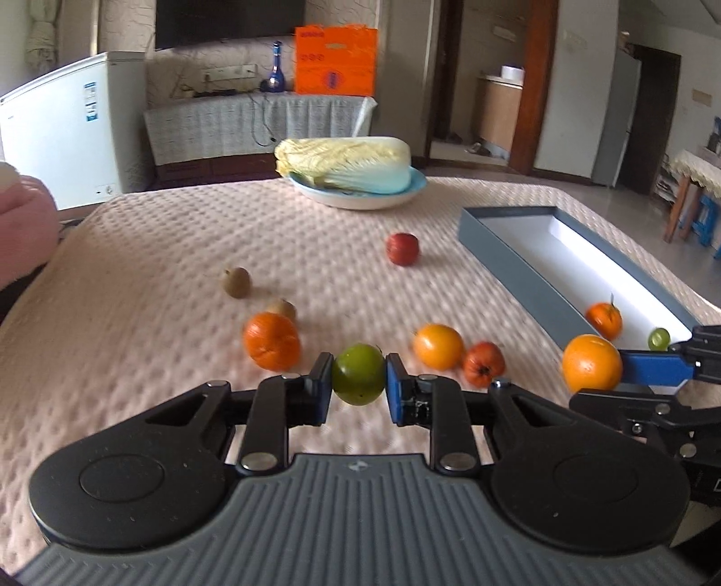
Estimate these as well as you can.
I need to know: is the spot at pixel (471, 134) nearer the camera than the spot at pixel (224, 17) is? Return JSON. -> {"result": false}
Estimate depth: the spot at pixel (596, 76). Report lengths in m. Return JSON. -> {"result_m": 1.98}
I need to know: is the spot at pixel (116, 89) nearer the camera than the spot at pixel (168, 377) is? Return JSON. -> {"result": false}
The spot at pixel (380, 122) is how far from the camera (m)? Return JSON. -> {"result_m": 2.02}
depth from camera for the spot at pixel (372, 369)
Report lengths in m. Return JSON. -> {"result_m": 0.14}
